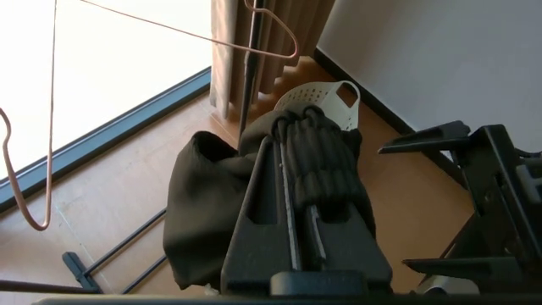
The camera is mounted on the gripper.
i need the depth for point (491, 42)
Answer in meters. Measured from the camera, point (491, 42) is 1.1 m away.
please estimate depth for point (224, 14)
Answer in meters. The range from the camera to point (224, 14) is 1.0 m.
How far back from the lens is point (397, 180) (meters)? The z-distance from the camera to point (397, 180) is 1.5 m.
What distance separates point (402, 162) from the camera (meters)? The camera's distance to point (402, 162) comes out to 1.6 m.
